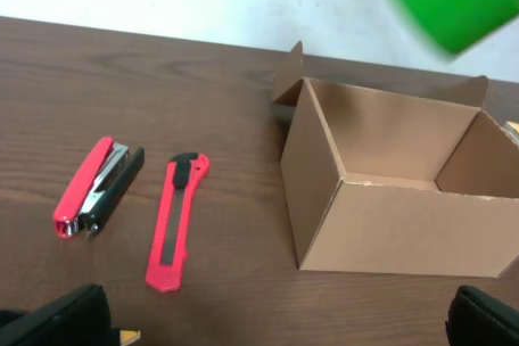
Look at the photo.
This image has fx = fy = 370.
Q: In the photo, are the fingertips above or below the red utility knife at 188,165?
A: below
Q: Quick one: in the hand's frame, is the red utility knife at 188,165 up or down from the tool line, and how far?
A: down by 6.9 cm
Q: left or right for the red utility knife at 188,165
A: left
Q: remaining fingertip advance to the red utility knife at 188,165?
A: roughly 24.0 cm
